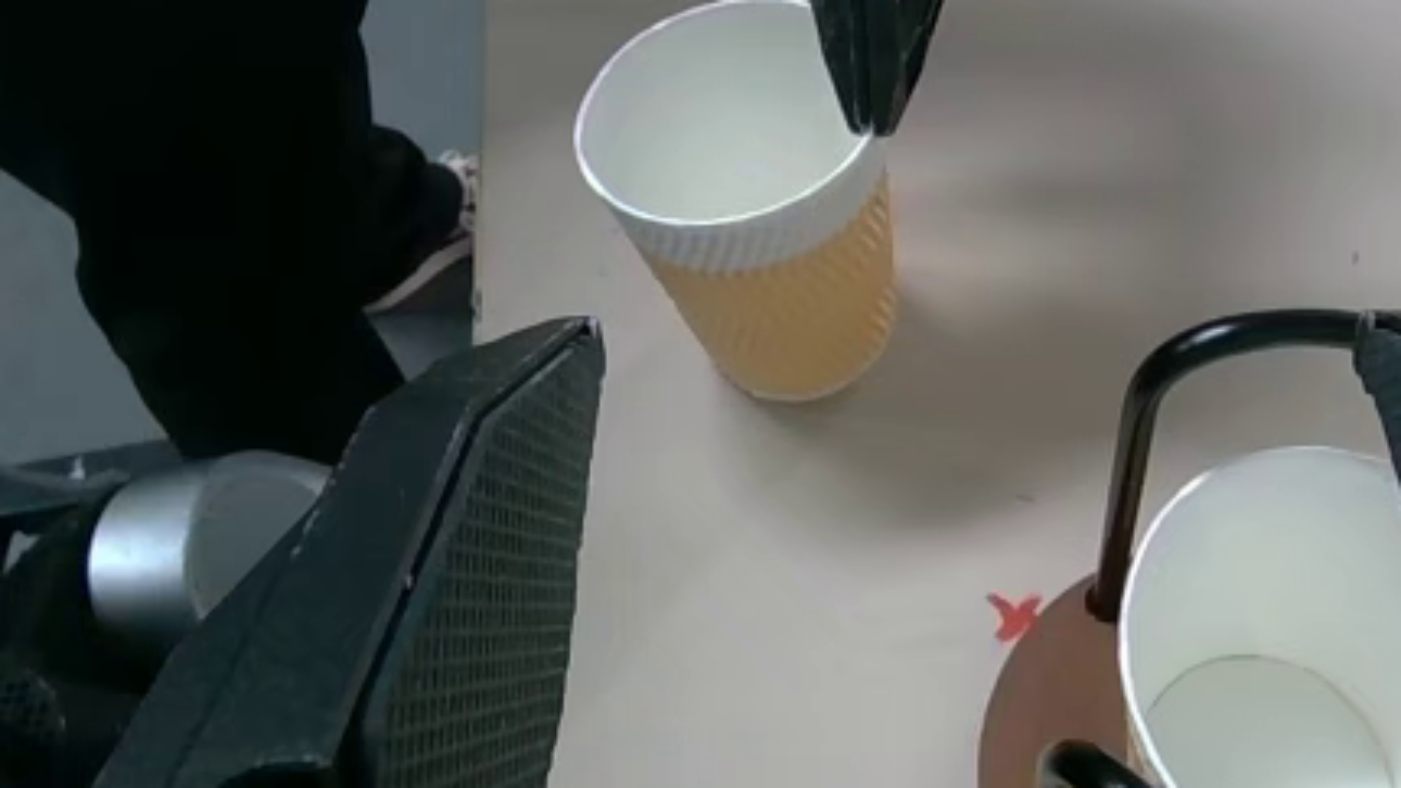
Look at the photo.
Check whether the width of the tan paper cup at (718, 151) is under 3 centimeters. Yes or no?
no
